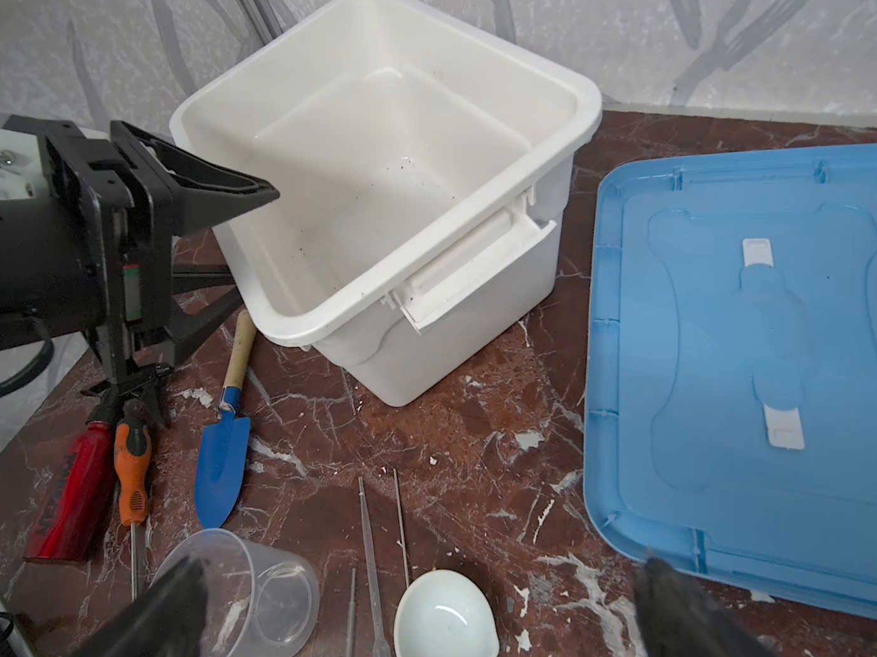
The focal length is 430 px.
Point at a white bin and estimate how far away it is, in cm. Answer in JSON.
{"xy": [412, 130], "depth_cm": 49.5}
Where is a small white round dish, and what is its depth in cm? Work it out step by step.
Position in the image: (446, 636)
Edges: (395, 646), (494, 625)
Size in the image = √((494 - 395)² + (646 - 625)²) = 101 px
Actual size ≈ 6.6 cm
Distance from the camera = focal length · actual size / size in the image = 430 · 6.6 / 101 = 28.1 cm
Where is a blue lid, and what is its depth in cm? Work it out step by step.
Position in the image: (811, 363)
Edges: (810, 148), (810, 603)
Size in the image = 603 - 148 = 455 px
Actual size ≈ 33.8 cm
Distance from the camera = focal length · actual size / size in the image = 430 · 33.8 / 455 = 31.9 cm
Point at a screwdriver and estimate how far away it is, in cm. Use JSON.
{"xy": [134, 447], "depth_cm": 41.7}
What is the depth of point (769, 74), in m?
0.42
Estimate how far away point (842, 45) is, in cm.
37.9
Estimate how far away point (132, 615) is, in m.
0.07
